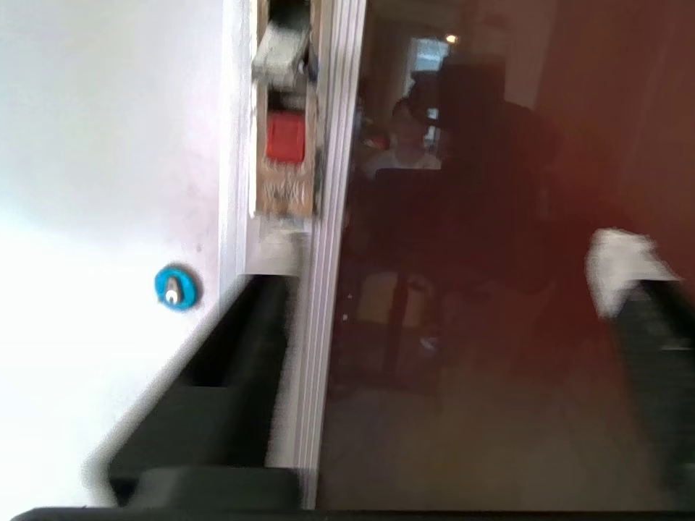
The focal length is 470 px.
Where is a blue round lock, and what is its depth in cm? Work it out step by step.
Location: (176, 284)
Edges: (168, 265), (184, 309)
Apparent size = sqrt((184 - 168)^2 + (309 - 265)^2) = 47 px
True size ≈ 4.8 cm
Depth = focal length * true size / apparent size = 470 * 4.8 / 47 = 48.0 cm
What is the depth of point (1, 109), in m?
0.452
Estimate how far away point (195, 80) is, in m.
0.411
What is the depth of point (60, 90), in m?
0.435
